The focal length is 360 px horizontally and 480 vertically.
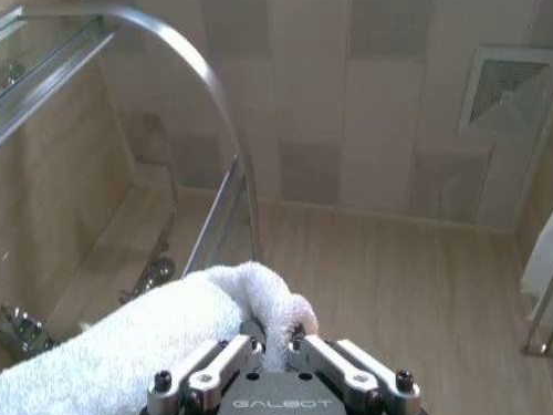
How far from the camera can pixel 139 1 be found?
1567 millimetres

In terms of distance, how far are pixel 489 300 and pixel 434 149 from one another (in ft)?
1.775

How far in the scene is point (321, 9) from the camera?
1.481m

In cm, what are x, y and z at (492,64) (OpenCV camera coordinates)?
(84.1, -41.7, 146.8)

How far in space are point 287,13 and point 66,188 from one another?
1.181 metres

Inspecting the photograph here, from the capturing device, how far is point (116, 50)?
1.722 meters

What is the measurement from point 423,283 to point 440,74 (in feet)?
2.232

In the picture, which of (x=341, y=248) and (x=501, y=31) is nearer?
(x=501, y=31)

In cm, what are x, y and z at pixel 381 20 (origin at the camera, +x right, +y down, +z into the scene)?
(41.1, -55.5, 146.5)

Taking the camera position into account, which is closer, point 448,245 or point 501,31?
point 501,31

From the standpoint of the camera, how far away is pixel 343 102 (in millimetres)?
1655

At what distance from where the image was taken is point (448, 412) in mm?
1305

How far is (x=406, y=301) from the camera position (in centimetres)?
161.7

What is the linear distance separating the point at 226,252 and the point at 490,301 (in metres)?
1.150

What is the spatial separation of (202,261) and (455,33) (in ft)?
3.786

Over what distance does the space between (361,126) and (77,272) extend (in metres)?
1.487

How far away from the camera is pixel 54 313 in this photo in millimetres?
1605

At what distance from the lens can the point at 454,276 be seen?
168.8 centimetres

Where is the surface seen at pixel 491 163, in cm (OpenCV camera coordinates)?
(95.0, -14.7, 166.4)

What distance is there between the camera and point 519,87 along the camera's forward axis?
1492mm
